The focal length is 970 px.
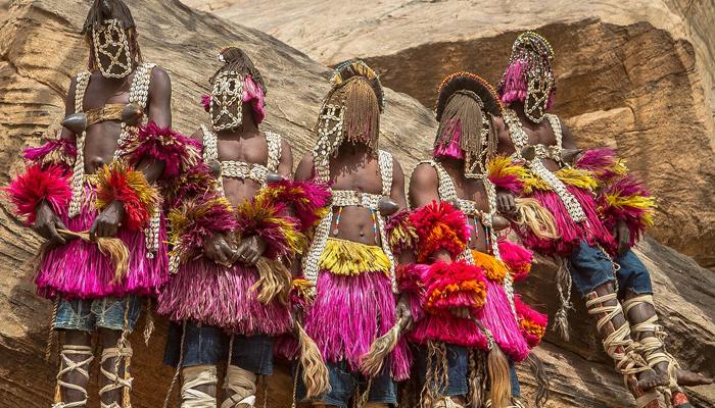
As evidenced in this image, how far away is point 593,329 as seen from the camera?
6.93m

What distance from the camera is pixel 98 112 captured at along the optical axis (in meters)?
5.39

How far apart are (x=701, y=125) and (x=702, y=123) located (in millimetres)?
22

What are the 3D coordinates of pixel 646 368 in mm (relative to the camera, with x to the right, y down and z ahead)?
(1828, 1045, 6168)

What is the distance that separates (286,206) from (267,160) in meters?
0.39

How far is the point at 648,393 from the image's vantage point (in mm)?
6195

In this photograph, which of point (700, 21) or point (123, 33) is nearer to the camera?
point (123, 33)

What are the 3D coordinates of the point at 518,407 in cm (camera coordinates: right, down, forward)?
(92, 116, 555)

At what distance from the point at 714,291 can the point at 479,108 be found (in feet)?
9.84

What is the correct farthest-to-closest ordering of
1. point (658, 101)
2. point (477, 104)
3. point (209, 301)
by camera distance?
1. point (658, 101)
2. point (477, 104)
3. point (209, 301)

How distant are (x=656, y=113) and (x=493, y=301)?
4605 mm

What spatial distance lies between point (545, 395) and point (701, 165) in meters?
3.94

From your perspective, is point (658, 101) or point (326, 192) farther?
point (658, 101)

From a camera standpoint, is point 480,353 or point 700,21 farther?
point 700,21

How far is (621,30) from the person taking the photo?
937cm

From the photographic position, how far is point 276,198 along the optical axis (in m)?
5.34

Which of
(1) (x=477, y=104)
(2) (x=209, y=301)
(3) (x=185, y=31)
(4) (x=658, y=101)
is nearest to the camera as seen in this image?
(2) (x=209, y=301)

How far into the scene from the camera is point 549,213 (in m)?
6.45

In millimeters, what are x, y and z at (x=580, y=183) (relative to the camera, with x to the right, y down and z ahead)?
(1525, -143, 6652)

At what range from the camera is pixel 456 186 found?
5.93 meters

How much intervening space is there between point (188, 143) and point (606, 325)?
9.71 ft

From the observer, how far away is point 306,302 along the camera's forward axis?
211 inches

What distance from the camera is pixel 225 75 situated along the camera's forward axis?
577 centimetres
